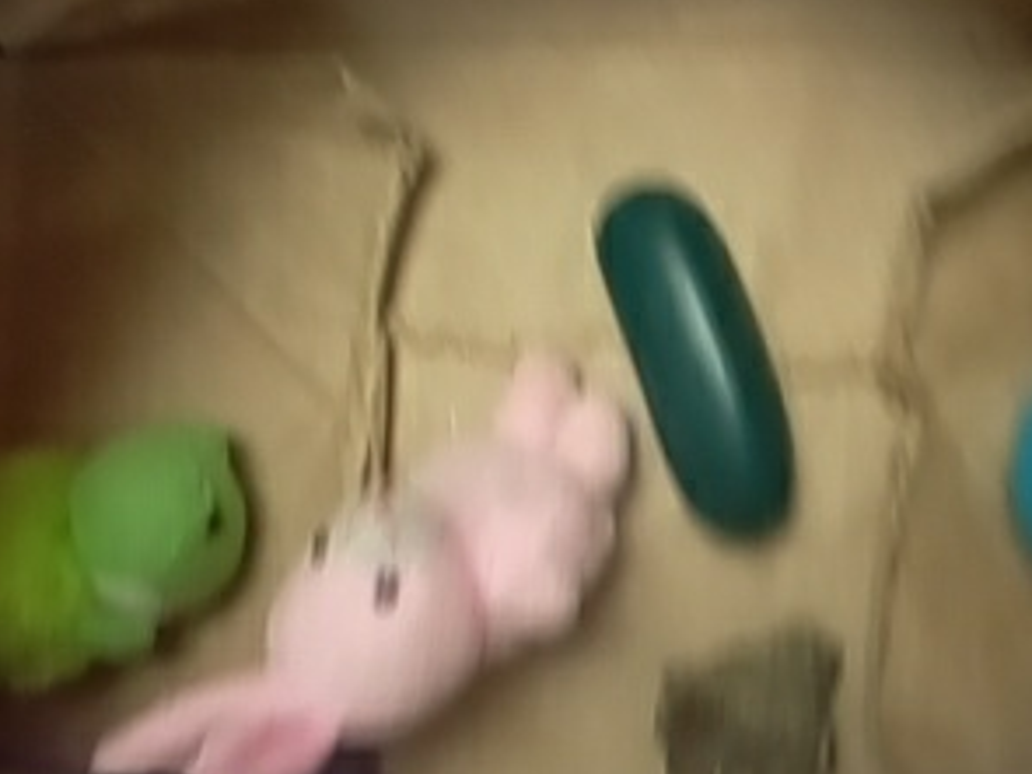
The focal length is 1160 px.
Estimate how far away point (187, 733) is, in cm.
19.5
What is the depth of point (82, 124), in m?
0.252
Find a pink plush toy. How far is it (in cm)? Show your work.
Location: (463, 565)
Edge pixels: (315, 538), (451, 698)
Span in pixels = √((451 − 315)² + (698 − 538)²) = 210 px
Actual span ≈ 3.6 cm
Distance from the camera = focal length × actual span ÷ span in pixels = 1160 × 3.6 ÷ 210 = 19.9 cm
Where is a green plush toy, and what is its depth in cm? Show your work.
Location: (68, 562)
Edge pixels: (54, 450), (107, 660)
Span in pixels = √((107 − 54)² + (660 − 450)²) = 217 px
Actual span ≈ 4.2 cm
Distance from the camera = focal length × actual span ÷ span in pixels = 1160 × 4.2 ÷ 217 = 22.5 cm
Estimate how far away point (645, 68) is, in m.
0.251
